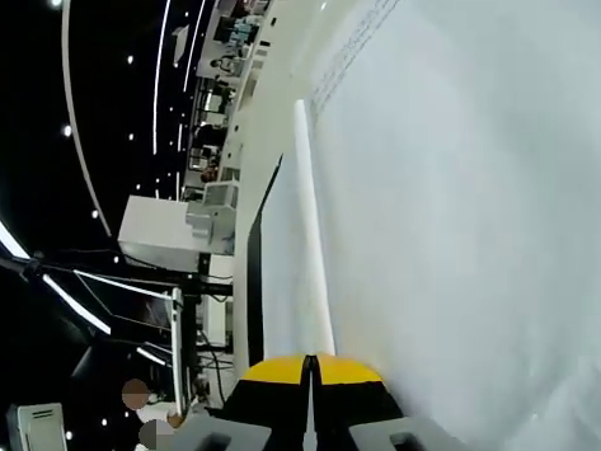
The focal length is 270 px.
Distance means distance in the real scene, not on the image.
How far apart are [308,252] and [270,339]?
138 millimetres

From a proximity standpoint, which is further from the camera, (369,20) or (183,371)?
(183,371)

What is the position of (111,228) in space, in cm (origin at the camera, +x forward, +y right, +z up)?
(387.1, -332.8, 0.1)

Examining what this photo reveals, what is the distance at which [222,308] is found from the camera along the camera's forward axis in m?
1.881

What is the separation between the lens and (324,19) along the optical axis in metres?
0.242

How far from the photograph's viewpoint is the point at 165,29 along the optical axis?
365.4 cm

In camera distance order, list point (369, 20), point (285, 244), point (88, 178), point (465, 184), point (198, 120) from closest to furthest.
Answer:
1. point (465, 184)
2. point (369, 20)
3. point (285, 244)
4. point (88, 178)
5. point (198, 120)

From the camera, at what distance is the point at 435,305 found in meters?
0.066

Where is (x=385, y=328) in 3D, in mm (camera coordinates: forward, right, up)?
(84, 29, -35)

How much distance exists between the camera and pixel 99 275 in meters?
0.451

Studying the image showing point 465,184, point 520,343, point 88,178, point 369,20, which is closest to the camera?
point 520,343

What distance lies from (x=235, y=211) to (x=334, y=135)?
3417mm

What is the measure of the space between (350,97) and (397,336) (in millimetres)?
120

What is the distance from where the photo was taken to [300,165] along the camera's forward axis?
0.197 m

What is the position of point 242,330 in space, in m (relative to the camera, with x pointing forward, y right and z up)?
(0.434, -0.102, -0.182)

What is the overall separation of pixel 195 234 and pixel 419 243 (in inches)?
174.11

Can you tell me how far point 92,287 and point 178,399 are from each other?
1.108 feet

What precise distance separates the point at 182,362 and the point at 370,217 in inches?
19.89

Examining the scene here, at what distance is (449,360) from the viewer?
5.6cm

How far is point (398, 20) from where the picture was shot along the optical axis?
9.7cm

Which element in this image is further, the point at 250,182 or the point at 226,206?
the point at 226,206

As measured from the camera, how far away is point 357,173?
118mm

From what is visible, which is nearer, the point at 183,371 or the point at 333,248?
the point at 333,248
